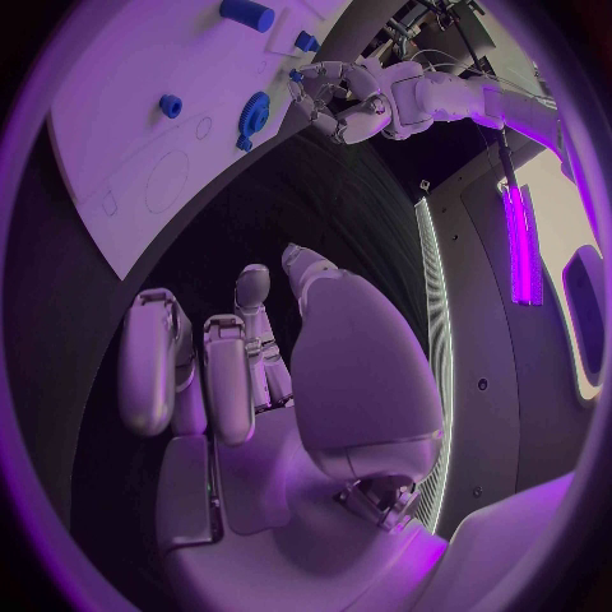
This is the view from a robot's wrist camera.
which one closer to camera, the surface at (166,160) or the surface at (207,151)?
the surface at (166,160)
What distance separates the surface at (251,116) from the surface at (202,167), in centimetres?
9.2 cm
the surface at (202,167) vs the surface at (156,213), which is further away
the surface at (202,167)
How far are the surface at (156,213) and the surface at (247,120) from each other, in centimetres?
15.8 cm
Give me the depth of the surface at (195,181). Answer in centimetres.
18.5 cm
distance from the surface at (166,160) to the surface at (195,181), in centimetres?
7.6 cm
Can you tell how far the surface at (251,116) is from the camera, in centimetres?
18.1 cm
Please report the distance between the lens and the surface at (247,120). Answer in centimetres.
18.0 cm
